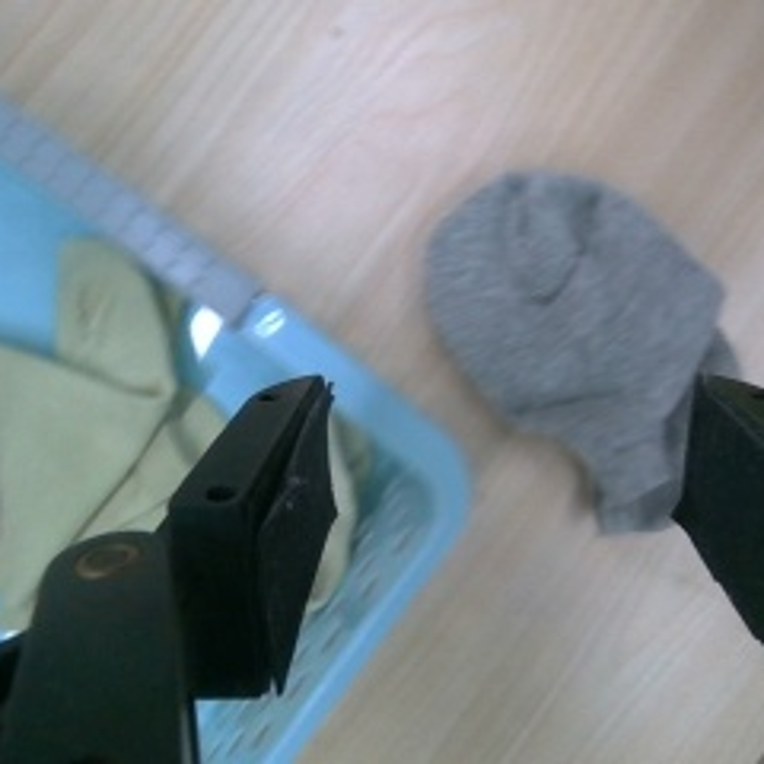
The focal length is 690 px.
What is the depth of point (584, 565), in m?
0.249
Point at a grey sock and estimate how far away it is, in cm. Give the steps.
Pixel: (574, 300)
Edges: (506, 415), (687, 255)
Apparent size = √((687 − 506)² + (415 − 255)²) = 242 px
Physical size ≈ 7.7 cm
Distance from the camera = focal length × physical size / apparent size = 690 × 7.7 / 242 = 22.0 cm
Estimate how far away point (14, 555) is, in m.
0.217
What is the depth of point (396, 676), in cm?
24.6
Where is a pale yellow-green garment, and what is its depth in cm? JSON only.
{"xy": [77, 431], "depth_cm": 21.3}
